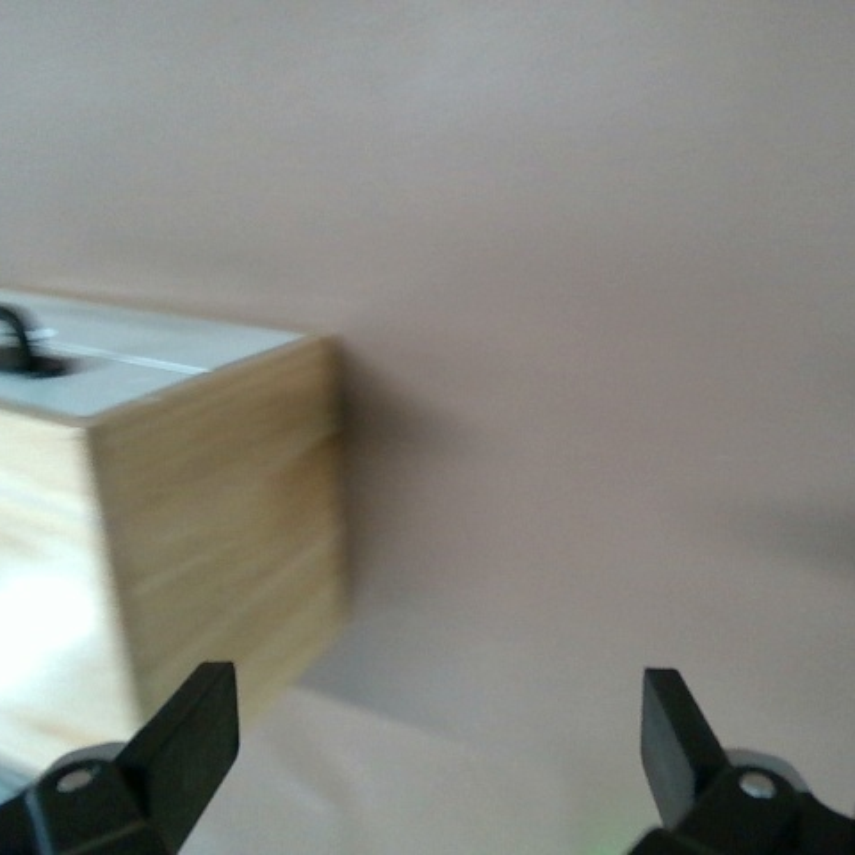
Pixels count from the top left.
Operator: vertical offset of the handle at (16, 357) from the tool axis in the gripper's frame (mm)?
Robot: up: 75
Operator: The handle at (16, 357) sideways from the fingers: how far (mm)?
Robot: left: 246
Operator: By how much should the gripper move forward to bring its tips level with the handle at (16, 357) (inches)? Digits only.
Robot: 8.7
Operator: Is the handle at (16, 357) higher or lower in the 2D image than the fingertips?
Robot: higher
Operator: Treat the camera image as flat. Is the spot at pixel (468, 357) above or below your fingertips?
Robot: above
